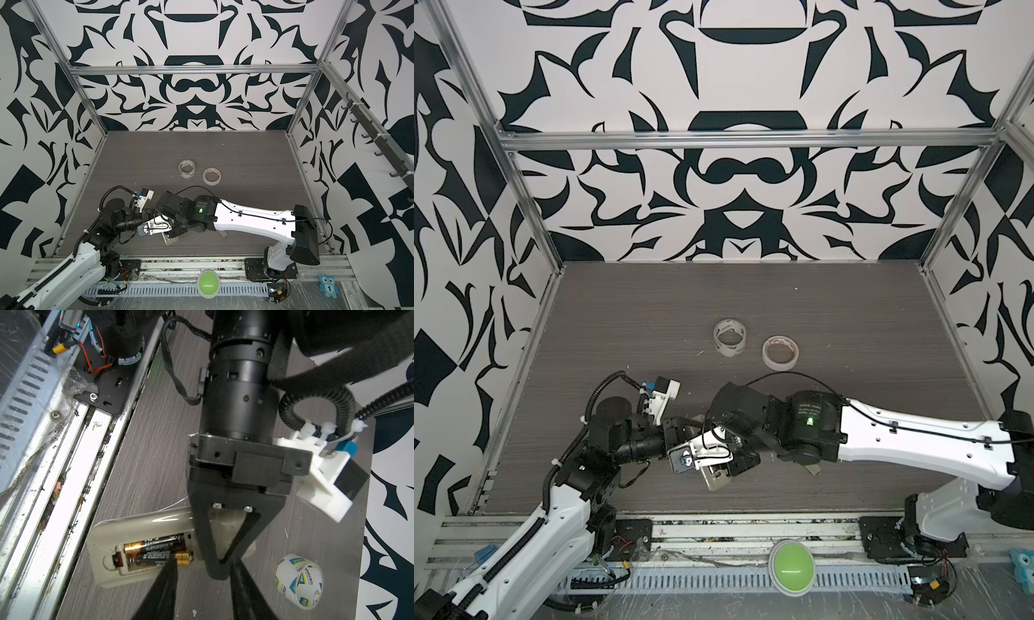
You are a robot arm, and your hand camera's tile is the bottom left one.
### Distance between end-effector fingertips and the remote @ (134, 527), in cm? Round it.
~6 cm.

